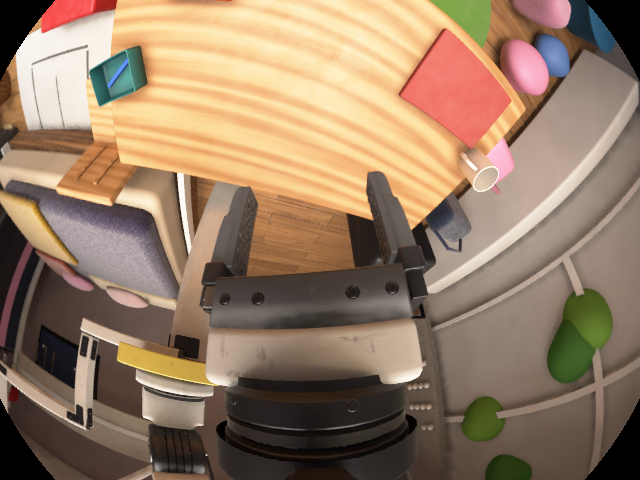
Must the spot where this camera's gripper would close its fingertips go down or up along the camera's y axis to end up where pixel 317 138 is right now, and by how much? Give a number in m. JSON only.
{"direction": "up", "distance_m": 0.195}

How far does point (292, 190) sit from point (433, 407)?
1707 millimetres

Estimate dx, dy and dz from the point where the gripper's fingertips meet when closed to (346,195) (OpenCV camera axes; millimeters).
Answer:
(81, -94, 467)

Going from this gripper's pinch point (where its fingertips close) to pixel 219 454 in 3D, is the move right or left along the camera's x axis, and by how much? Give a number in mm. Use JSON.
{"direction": "left", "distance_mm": 22}

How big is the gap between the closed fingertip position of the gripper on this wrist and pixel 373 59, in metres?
0.368

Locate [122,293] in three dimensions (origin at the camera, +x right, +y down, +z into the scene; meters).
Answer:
(-1.401, 0.380, 1.038)

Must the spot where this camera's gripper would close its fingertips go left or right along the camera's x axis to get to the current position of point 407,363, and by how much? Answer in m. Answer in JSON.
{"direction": "right", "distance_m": 0.031}

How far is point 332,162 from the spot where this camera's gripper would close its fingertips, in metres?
0.408

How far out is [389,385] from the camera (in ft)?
0.160

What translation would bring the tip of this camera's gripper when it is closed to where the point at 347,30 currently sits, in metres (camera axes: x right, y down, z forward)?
(0.055, -0.338, 0.123)

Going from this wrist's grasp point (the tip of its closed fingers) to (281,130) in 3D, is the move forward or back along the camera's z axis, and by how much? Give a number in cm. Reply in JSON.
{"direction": "forward", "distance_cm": 29.6}

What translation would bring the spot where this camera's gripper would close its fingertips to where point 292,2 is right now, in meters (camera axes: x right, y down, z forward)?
(-0.040, -0.369, 0.073)

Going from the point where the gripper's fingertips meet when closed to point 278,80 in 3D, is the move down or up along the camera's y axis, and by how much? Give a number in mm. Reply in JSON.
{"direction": "up", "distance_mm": 274}

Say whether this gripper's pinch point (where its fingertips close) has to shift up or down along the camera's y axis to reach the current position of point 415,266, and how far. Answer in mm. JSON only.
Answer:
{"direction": "down", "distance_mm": 42}

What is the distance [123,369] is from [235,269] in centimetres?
236.8

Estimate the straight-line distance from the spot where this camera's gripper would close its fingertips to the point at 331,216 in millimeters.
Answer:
1370

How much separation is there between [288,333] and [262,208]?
4.582 ft

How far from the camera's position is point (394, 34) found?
0.814 feet

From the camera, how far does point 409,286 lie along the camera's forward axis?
0.077 meters

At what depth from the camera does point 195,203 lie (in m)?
1.138
